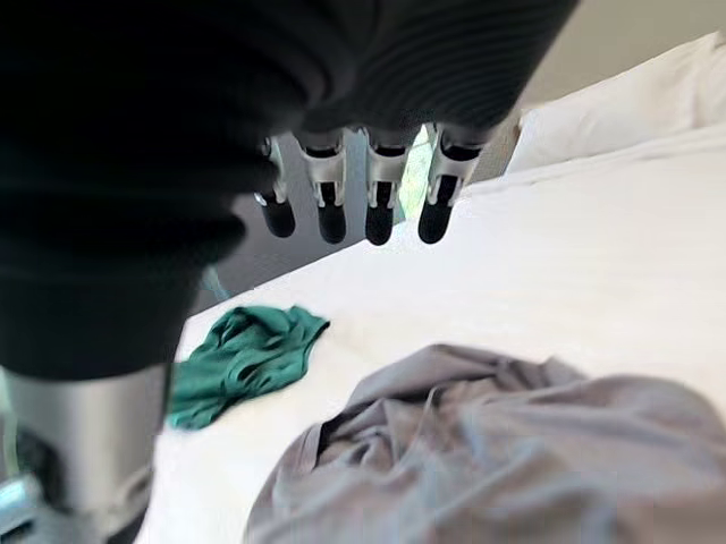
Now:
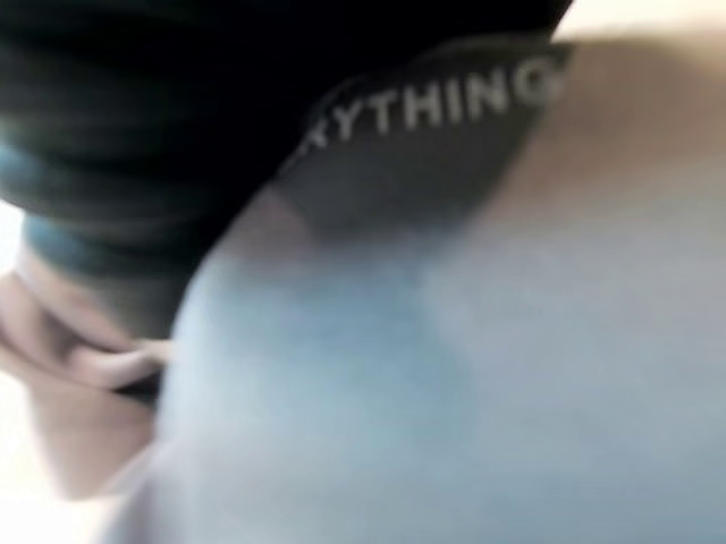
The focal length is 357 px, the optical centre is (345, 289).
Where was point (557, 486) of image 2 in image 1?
out of view
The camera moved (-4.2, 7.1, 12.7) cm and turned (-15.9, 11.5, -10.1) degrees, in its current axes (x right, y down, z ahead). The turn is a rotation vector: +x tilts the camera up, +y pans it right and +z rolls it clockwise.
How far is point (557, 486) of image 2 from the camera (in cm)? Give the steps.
In image 1: out of view, so can't triangulate
Estimated depth ≈ 5.1 cm
